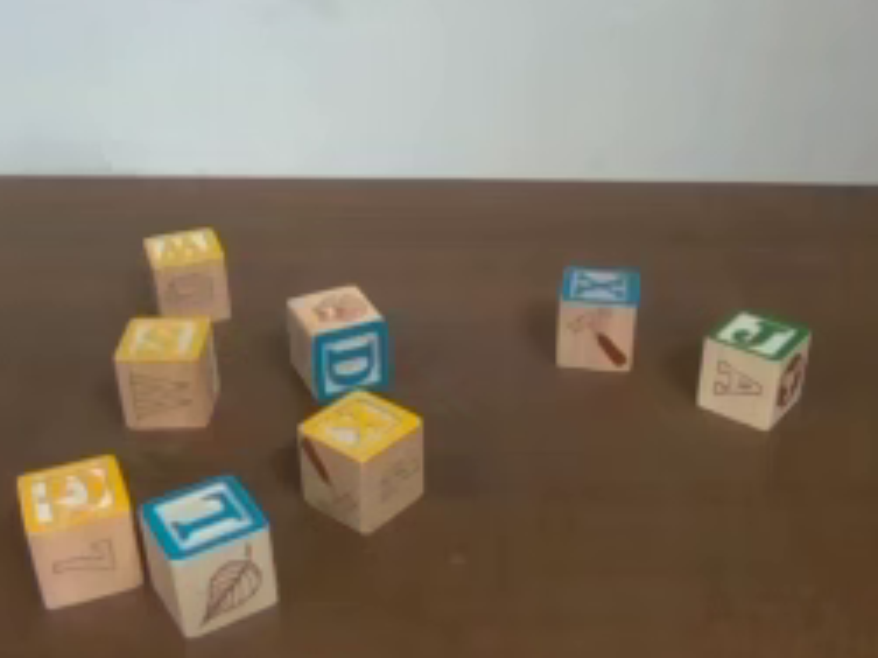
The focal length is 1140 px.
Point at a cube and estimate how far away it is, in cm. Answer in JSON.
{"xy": [358, 442], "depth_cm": 36.4}
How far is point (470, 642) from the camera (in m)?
0.331
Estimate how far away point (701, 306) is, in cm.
50.3
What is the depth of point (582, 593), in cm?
34.8
